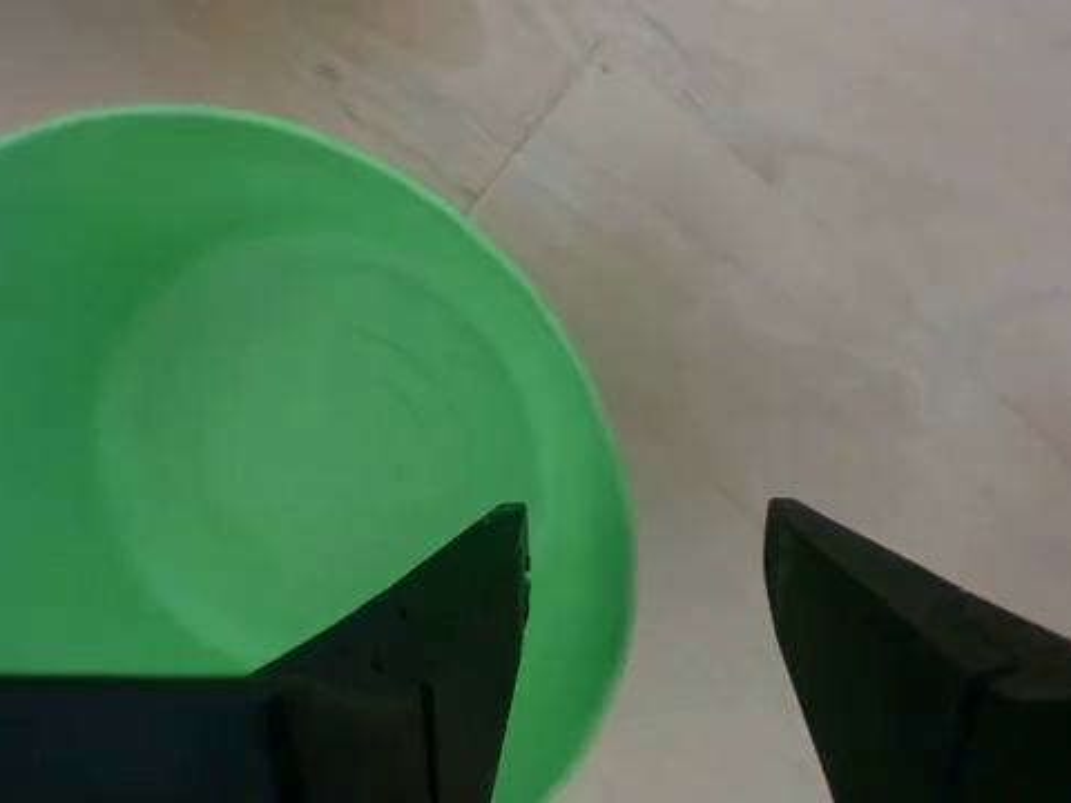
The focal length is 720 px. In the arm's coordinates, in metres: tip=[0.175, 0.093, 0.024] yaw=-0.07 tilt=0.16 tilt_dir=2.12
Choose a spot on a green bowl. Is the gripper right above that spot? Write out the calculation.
Green bowl: pixel (217, 369)
Spot straight below the gripper: (639, 466)
Gap right in the image ≈ -0.080 m
Gap up in the image ≈ 0.018 m
Image right, in the arm's axes = (cos(yaw), sin(yaw)) = (cos(-0.07), sin(-0.07)) = (0.998, -0.070)
Image up, in the arm's axes = (-sin(yaw), cos(yaw)) = (0.070, 0.998)
Move = gap right × image right + gap up × image up = -0.080 × (0.998, -0.070) + 0.018 × (0.070, 0.998) = (-0.079, 0.024) m
New position = tip + move = (0.175, 0.093) + (-0.079, 0.024) = (0.096, 0.117) m
Length of the move = √((-0.079)² + 0.024²) = 0.083 m
Lined up (within 0.02 m)? 0.083 ≥ 0.02, so no
